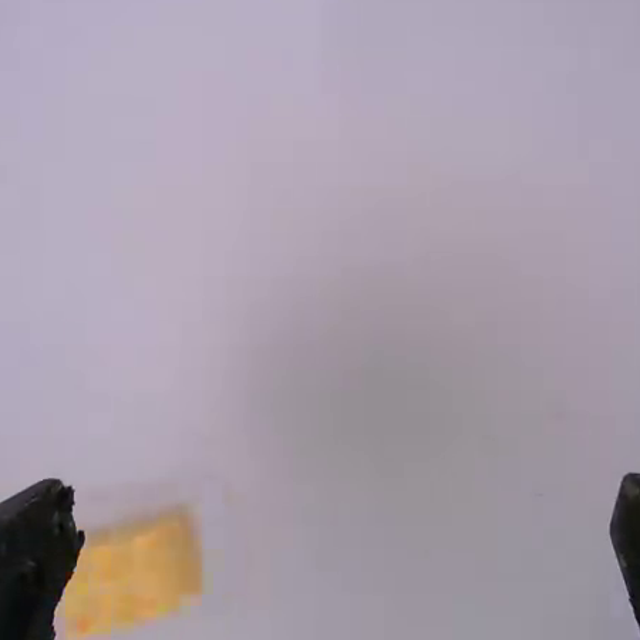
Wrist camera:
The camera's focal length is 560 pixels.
Prompt: How far in front of the tool tip does the yellow block at (132,573) sit along the gripper's axis, ignoring sideways offset (centimeters)?
Response: 8.2 centimetres

Prompt: How far do the fingertips need to slide left or right to match up with the yellow block at (132,573) (centimeters)?
Response: 8.4 centimetres to the left

Prompt: The yellow block at (132,573) - up or down from the gripper axis in the wrist image?
Response: down

